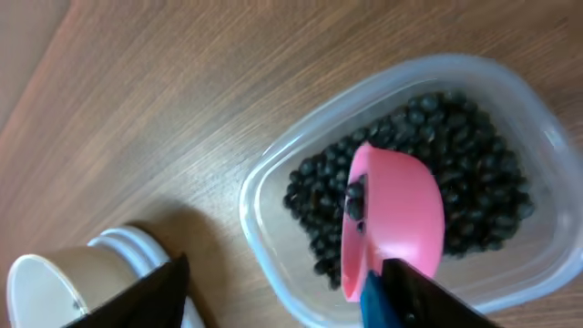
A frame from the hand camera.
(1) Work out which of the point at x=64, y=79 and the point at x=300, y=76 is closer to the camera.
Solution: point at x=300, y=76
(2) Which is nearer in depth, the point at x=81, y=119 or the point at x=335, y=183?
Solution: point at x=335, y=183
(3) how far is it the point at x=424, y=18 to the point at x=335, y=183
Use inches. No need to be exact. Number only.
Solution: 5
(4) The point at x=424, y=18 closer than 10 inches to the lens? Yes or no?
Solution: Yes.
(5) Depth of the point at x=229, y=186 from the viewer? Use inches. No need to be exact. Number only.
Solution: 11
